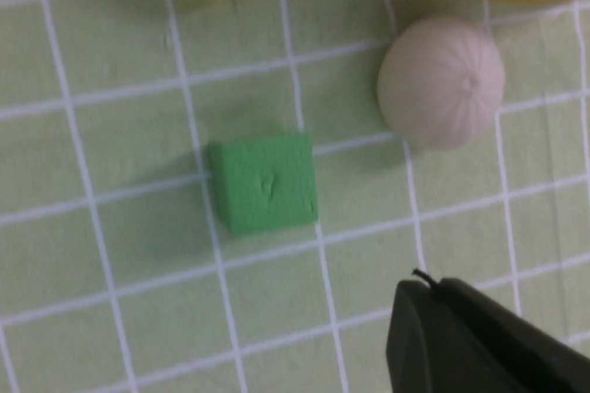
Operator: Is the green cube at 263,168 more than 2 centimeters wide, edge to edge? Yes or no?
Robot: yes
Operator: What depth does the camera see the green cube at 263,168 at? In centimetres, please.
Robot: From where the picture was taken, the green cube at 263,168 is about 20.1 centimeters away.
